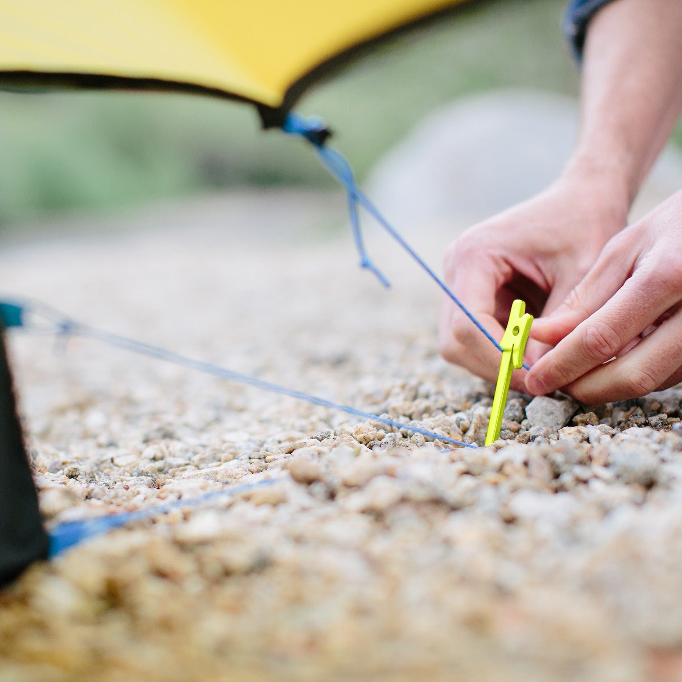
Point (222, 554) or the neon yellow tent stake, farther from camera?
a) point (222, 554) b) the neon yellow tent stake
=> b
When you look at this picture and think about how far things are from the camera, which would you say is nearer, point (276, 122) or the gray rock at (550, 412)?
a) the gray rock at (550, 412) b) point (276, 122)
=> a
is point (305, 575) more distant from the lens than point (114, 32)
a) Yes b) No
=> b
